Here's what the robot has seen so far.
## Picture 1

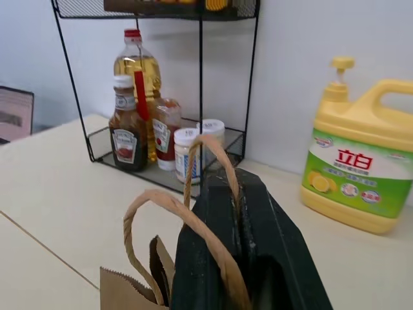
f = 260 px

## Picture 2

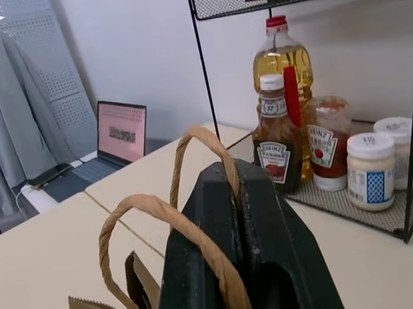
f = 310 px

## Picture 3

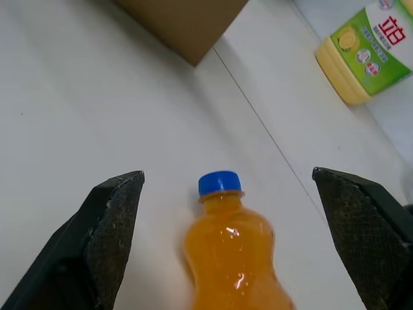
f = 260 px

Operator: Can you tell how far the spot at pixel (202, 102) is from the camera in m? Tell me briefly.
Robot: I'd estimate 0.246 m.
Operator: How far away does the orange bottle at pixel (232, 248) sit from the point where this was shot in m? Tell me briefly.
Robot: 0.137 m, roughly.
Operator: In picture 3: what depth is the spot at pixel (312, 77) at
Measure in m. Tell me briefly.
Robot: Approximately 0.460 m.
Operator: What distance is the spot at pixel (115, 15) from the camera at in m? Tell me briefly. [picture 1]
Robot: Somewhere near 0.452 m.
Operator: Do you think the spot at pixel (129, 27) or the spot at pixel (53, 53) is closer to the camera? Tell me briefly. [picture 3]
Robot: I'd say the spot at pixel (53, 53).
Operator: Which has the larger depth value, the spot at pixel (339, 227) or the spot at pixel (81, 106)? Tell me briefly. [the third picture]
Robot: The spot at pixel (81, 106).
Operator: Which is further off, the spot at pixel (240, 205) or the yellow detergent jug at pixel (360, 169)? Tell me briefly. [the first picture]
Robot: My answer is the yellow detergent jug at pixel (360, 169).
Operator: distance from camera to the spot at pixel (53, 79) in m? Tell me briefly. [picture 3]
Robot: It's 0.167 m away.
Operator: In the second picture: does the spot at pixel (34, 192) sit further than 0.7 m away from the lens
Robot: yes
